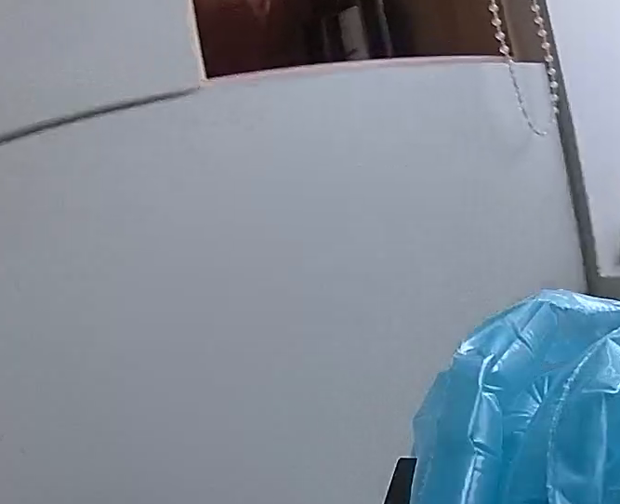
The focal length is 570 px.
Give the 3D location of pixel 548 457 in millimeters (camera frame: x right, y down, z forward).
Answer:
(34, 30, 74)

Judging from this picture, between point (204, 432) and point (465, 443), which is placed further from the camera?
point (204, 432)

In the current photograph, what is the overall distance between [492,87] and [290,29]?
0.704 feet

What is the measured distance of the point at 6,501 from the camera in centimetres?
21.3

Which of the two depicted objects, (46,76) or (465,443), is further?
(46,76)

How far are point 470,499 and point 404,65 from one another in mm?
321

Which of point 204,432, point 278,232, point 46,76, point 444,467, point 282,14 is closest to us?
point 444,467

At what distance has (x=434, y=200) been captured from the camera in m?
0.360

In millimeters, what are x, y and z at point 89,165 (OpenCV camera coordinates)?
(-103, -41, 248)

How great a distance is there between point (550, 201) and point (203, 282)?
0.964ft

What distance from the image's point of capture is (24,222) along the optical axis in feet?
0.758

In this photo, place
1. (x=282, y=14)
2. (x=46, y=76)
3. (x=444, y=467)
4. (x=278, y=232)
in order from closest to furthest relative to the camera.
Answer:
(x=444, y=467)
(x=46, y=76)
(x=278, y=232)
(x=282, y=14)

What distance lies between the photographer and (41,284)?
234 millimetres

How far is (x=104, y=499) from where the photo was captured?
0.238 meters

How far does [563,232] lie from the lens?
43.9 centimetres

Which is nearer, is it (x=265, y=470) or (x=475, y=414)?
(x=475, y=414)

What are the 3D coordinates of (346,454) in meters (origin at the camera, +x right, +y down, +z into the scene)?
(0.018, 0.113, 0.311)

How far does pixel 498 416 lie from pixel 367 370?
0.242 m

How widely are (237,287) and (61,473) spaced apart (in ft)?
0.408

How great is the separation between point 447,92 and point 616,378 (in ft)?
1.043

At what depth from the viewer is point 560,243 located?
434 mm

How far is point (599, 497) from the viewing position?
0.070m

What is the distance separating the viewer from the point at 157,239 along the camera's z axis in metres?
0.265
